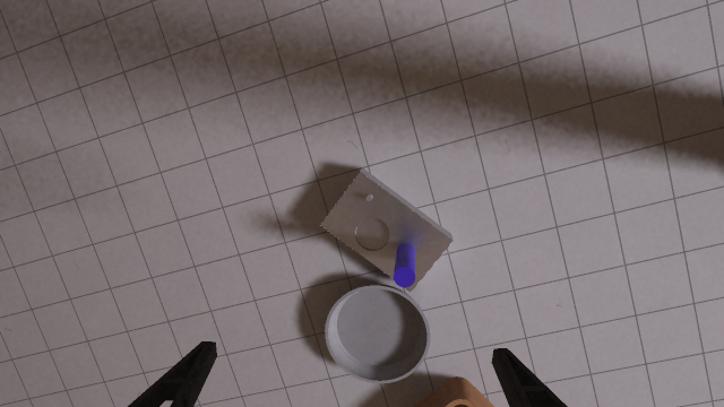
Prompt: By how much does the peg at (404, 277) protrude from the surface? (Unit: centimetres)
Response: 5.2

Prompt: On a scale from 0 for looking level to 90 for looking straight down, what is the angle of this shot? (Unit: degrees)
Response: 78

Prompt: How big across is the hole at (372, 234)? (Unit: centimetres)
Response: 2.5

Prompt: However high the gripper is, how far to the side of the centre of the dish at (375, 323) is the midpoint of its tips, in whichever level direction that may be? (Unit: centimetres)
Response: 7.6

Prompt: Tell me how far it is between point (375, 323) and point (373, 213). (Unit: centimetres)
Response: 9.5

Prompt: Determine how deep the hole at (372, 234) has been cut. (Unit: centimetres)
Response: 0.4

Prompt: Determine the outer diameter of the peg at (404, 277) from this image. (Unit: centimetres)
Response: 1.3

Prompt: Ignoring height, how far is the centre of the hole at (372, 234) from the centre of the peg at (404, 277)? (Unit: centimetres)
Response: 2.7

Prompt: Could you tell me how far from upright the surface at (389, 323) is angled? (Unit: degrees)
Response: 90

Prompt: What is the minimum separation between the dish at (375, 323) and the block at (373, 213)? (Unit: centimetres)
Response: 0.4

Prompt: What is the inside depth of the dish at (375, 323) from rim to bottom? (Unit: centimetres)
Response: 1.3

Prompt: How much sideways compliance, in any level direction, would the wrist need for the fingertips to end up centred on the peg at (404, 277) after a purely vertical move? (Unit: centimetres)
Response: 1.8

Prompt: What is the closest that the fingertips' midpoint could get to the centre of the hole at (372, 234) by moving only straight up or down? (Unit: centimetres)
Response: 0.9

